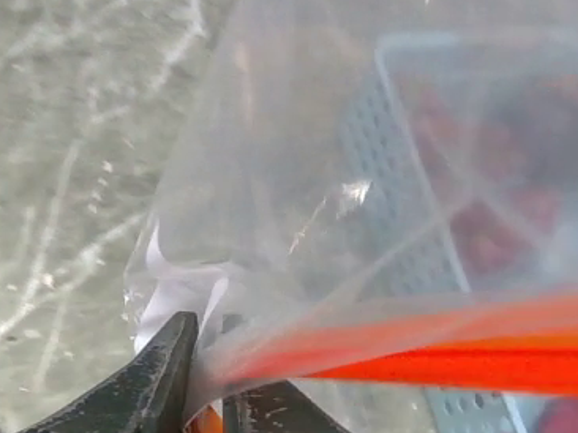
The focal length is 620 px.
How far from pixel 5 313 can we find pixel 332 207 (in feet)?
0.698

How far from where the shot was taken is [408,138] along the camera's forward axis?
0.449 metres

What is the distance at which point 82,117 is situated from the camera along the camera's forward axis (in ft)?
1.284

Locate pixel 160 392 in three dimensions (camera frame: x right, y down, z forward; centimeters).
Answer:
(-2.1, 2.8, 9.6)

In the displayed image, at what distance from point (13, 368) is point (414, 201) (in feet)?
0.903

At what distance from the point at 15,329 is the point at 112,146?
13.1cm

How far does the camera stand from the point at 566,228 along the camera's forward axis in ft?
1.576

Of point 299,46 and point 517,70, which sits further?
point 517,70

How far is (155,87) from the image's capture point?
0.420 metres

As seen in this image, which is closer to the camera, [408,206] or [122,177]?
[122,177]

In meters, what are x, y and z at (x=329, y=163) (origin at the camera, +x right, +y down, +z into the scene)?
(0.026, -0.035, 0.426)

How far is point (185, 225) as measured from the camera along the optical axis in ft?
1.243

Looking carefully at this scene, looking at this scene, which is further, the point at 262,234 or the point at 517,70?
the point at 517,70

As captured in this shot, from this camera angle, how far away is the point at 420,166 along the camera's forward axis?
44.4 cm

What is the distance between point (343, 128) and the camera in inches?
17.30

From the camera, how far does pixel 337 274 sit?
1.297ft

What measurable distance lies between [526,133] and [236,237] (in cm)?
25.8
